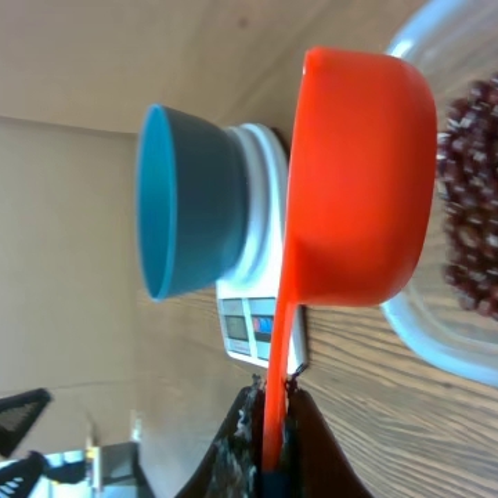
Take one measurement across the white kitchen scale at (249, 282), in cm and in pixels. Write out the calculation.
Physical span: about 22.1 cm
Edges: (243, 360), (259, 125)
Apparent span = sqrt((259 - 243)^2 + (360 - 125)^2) = 236 px
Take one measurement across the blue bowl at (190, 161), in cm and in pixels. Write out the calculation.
Physical span: about 13.7 cm
Edges: (192, 116), (192, 291)
Apparent span = 291 - 116 = 175 px
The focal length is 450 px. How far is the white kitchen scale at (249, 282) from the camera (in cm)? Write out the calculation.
Depth = focal length * physical span / apparent span = 450 * 22.1 / 236 = 42.1 cm
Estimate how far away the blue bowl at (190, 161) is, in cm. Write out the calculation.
Depth = focal length * physical span / apparent span = 450 * 13.7 / 175 = 35.2 cm
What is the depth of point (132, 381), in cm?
112.8
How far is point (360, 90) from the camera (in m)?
0.091
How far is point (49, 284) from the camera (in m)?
1.054
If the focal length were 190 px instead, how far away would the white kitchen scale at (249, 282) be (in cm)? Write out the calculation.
Depth = focal length * physical span / apparent span = 190 * 22.1 / 236 = 17.8 cm
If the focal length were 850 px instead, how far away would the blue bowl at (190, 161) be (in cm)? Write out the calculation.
Depth = focal length * physical span / apparent span = 850 * 13.7 / 175 = 66.5 cm
